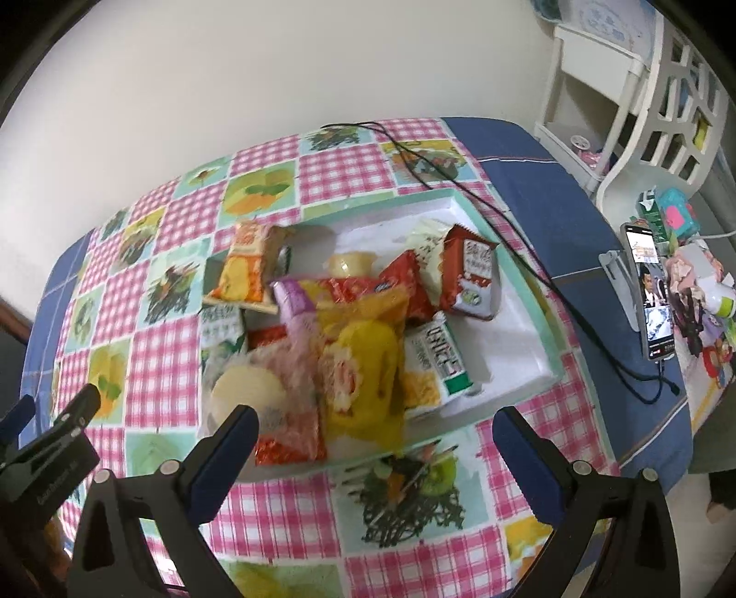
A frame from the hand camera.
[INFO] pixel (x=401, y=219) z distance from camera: 30.3 centimetres
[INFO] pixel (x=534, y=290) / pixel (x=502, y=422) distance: 21.3 centimetres
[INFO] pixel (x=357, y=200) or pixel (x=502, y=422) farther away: pixel (x=357, y=200)
